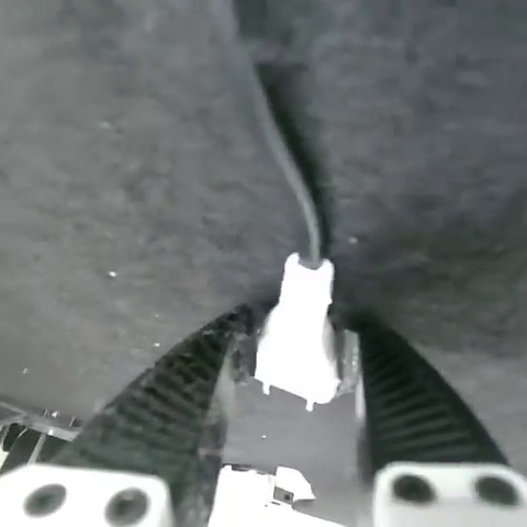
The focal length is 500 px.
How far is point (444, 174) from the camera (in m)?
0.077
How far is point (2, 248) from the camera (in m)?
0.127
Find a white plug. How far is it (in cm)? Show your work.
Location: (301, 344)
Edge pixels: (262, 328), (333, 333)
Size in the image = sqrt((333 - 262)**2 + (333 - 328)**2) = 71 px
Real size ~ 1.7 cm
Depth = focal length * real size / size in the image = 500 * 1.7 / 71 = 12.0 cm
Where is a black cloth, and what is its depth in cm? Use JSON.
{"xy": [500, 166], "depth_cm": 7.3}
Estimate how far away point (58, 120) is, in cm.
8.6
